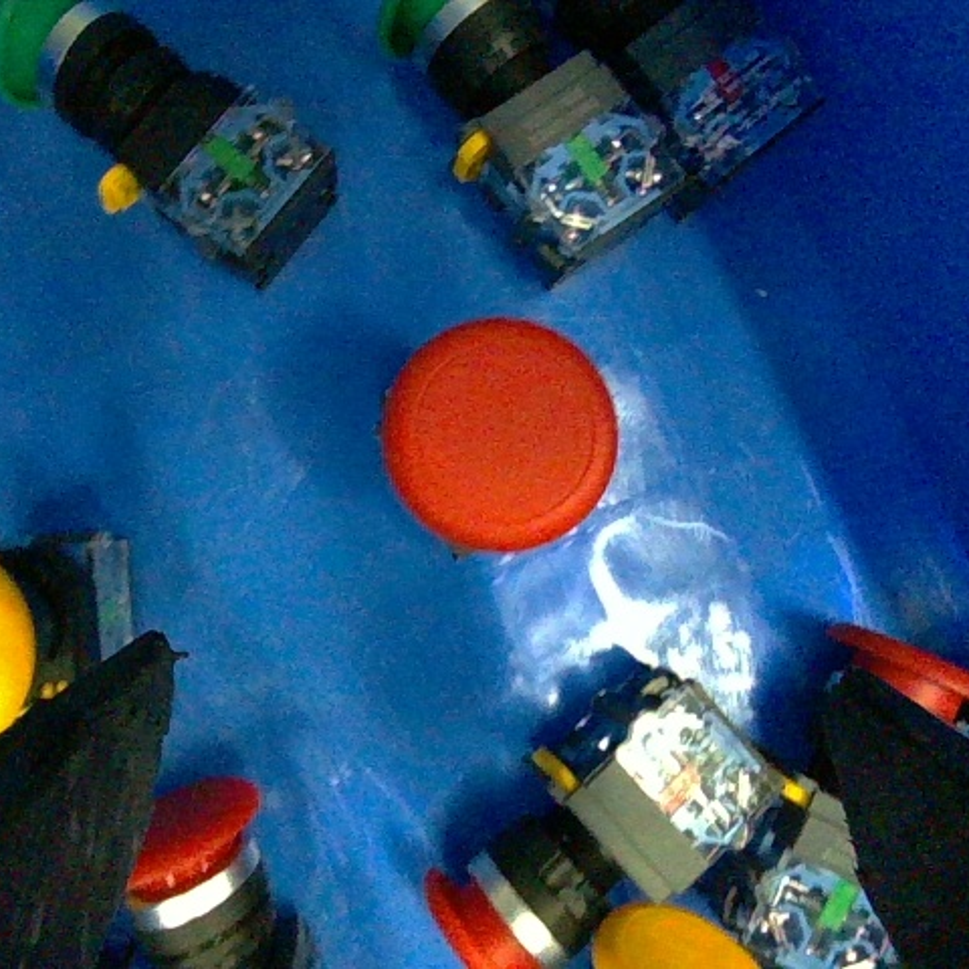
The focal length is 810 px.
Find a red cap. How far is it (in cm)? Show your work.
Location: (497, 414)
Endpoints: (382, 435), (616, 435)
Size in the image = 616 − 382 = 234 px
Physical size ≈ 3.6 cm
Depth = focal length × physical size / size in the image = 810 × 3.6 / 234 = 12.5 cm
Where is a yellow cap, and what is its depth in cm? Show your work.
Location: (640, 937)
Endpoints: (596, 935), (727, 935)
Size in the image = 727 − 596 = 131 px
Physical size ≈ 2.6 cm
Depth = focal length × physical size / size in the image = 810 × 2.6 / 131 = 16.1 cm
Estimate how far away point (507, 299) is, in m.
0.19
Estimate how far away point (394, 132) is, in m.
0.20
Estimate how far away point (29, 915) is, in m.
0.07
